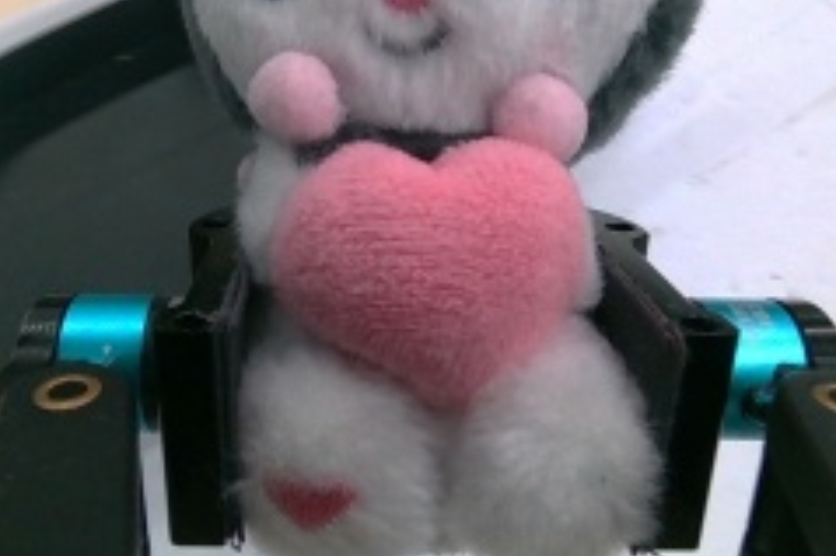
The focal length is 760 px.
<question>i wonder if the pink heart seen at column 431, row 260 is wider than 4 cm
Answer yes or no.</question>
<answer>no</answer>
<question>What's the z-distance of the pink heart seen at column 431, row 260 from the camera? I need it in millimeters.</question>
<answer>It's roughly 56 mm from the lens.</answer>
